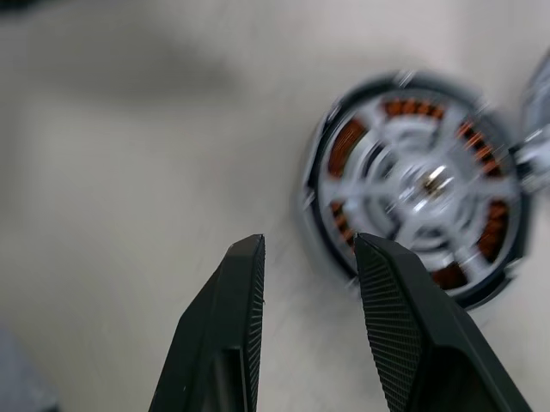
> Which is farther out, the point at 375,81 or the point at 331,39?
the point at 331,39
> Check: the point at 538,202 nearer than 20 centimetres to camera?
yes
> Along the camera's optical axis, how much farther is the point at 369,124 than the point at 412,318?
6.9 centimetres
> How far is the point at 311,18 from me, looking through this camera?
15.5 centimetres
